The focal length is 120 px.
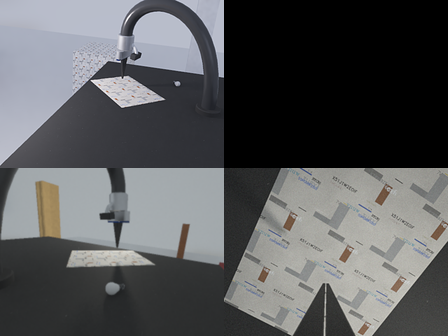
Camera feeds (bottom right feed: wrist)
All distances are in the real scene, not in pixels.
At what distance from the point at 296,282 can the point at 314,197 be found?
10.9cm

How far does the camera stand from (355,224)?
14.0 cm

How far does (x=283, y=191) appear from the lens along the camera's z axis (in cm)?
12.9

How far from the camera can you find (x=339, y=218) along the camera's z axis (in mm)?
138

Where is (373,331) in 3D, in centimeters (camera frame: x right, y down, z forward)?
(5.2, 11.4, 17.0)

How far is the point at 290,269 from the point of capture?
0.483ft

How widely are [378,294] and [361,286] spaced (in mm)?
25

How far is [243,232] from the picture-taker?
0.446 ft

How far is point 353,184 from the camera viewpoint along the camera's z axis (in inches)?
5.17

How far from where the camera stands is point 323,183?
130 millimetres

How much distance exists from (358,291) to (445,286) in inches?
4.42

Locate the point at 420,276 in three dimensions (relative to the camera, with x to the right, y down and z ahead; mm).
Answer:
(108, 31, 156)

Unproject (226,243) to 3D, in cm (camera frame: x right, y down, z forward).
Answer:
(-14.1, -1.1, 13.8)

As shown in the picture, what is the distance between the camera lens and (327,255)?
0.479 feet

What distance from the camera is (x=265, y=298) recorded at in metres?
0.15
